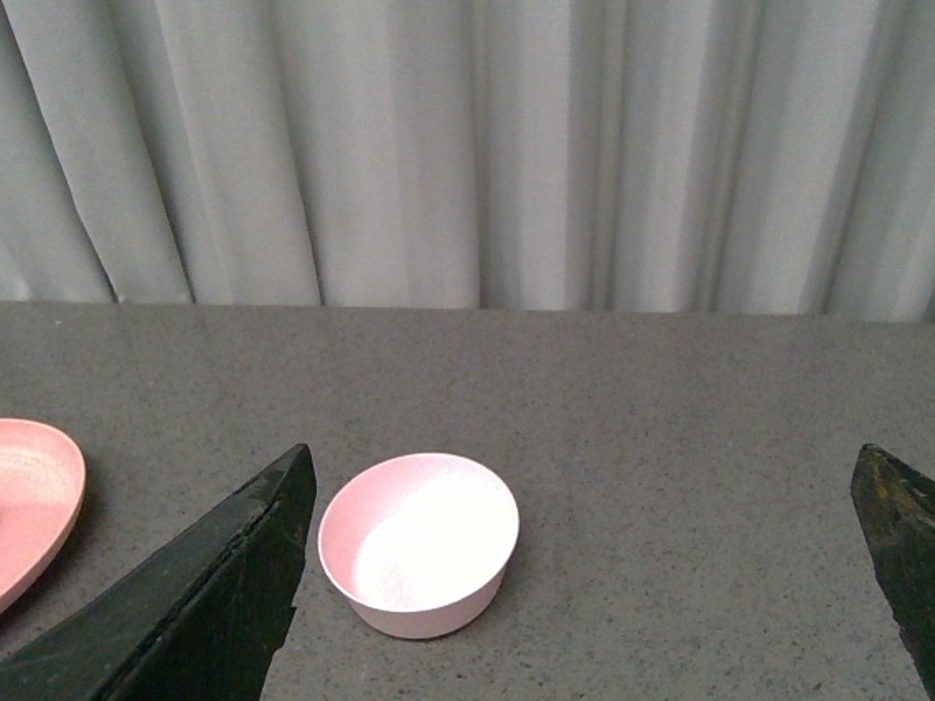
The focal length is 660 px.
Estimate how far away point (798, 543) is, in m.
0.44
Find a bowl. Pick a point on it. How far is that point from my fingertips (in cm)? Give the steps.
Where the fingertips would meet: pixel (568, 460), depth ≈ 10.0 cm
Bowl: pixel (436, 611), depth ≈ 35.7 cm
Ahead = object depth - fingertip depth = 35.7 - 10.0 = 25.7 cm
Right of the fingertips ≈ -5.2 cm
Down from the fingertips ≈ 14.0 cm
Straight-line distance = √(ahead² + right² + down²) = √(25.7² + (-5.2)² + 14.0²) = 29.7 cm
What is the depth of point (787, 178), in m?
0.66
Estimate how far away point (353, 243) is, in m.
0.69
